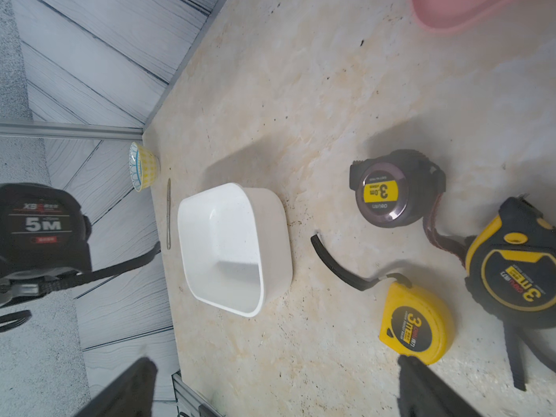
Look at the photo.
1. Would the gripper still be short of the black hard-cased tape measure seen at <24, 226> after advancing 15 cm in the direction it points? Yes or no?
No.
2. Is the black hard-cased tape measure seen at <24, 226> leftwards compared to the claw? Yes or no?
Yes.
